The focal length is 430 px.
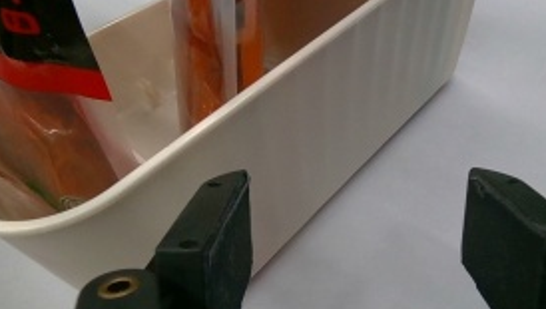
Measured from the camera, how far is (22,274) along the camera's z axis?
19.4 cm

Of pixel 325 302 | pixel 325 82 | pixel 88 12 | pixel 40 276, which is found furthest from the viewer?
pixel 88 12

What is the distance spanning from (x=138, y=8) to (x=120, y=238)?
16.8 cm

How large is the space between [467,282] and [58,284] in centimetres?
16.7

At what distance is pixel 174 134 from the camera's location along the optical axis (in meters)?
0.241

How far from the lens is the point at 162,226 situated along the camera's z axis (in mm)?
92

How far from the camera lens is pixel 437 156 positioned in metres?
0.208

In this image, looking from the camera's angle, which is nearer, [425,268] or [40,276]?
[425,268]

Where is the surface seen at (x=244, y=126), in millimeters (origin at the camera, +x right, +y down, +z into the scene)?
(-7, -7, 115)

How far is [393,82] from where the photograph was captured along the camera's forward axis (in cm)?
17.8

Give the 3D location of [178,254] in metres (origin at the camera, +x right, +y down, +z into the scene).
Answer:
(-0.014, 0.015, 0.068)

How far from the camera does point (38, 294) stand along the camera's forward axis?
0.186m

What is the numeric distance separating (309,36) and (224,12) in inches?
5.30

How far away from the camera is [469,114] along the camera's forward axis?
0.739ft

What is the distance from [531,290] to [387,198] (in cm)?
12.8

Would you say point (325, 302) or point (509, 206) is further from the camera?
point (325, 302)

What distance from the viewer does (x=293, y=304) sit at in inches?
6.57

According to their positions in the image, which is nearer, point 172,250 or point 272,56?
point 172,250

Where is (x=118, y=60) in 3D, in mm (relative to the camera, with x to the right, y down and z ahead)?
(-79, -49, 238)

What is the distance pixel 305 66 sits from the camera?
12.3 cm

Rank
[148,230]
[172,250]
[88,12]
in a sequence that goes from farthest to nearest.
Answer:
1. [88,12]
2. [148,230]
3. [172,250]

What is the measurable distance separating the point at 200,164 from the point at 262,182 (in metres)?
0.034

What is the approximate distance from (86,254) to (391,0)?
115 mm
